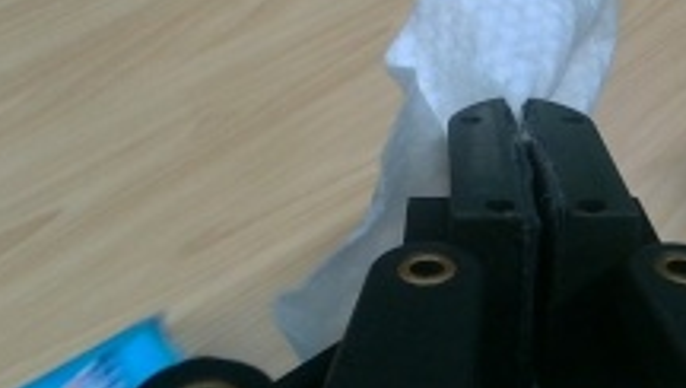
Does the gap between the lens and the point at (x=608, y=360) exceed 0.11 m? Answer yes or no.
no

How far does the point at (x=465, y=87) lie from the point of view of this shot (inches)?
Looks like 4.4 in.

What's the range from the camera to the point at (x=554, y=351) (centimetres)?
Roughly 7.9 cm.

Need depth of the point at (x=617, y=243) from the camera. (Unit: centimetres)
Its depth is about 7.3 cm.

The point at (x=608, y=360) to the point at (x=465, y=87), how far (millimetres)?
Estimated: 51 mm.

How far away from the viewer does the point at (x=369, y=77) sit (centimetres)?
I'd estimate 33.5 cm.

